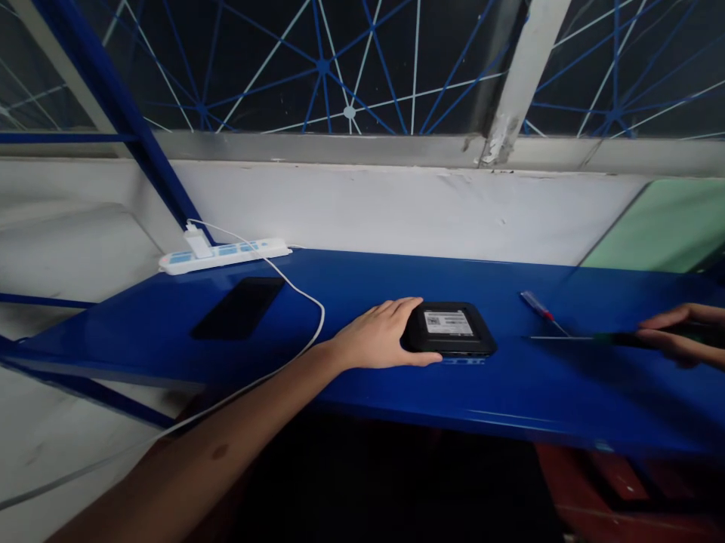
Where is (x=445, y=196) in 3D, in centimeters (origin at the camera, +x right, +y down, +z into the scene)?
(16.0, -19.0, 44.1)

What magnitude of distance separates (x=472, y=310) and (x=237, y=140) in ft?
2.106

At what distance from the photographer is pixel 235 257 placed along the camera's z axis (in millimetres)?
522

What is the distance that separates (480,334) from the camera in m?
0.295

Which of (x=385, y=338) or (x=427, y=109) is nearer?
(x=385, y=338)

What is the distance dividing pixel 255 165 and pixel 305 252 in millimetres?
258

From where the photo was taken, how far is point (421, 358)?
279 millimetres

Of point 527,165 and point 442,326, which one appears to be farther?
point 527,165

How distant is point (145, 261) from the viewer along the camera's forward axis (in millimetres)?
671

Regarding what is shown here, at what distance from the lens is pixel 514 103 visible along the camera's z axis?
375mm

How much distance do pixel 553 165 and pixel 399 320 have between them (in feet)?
1.707

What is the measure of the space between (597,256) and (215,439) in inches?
28.52

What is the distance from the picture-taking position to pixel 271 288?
0.439 m

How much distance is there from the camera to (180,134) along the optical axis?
527 millimetres

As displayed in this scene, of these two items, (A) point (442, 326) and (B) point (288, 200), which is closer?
(A) point (442, 326)

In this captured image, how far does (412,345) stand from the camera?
0.960ft

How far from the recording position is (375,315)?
32.2cm

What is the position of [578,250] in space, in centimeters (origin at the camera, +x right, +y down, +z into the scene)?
(47.1, -6.0, 48.3)

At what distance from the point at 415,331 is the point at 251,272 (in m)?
0.429

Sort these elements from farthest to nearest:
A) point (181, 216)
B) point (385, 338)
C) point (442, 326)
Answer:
1. point (181, 216)
2. point (442, 326)
3. point (385, 338)

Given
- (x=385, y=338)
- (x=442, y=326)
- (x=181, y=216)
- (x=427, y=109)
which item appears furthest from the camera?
(x=181, y=216)

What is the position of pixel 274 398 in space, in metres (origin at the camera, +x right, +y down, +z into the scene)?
(-0.082, 0.157, 0.231)

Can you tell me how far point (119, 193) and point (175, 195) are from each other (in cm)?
19.3
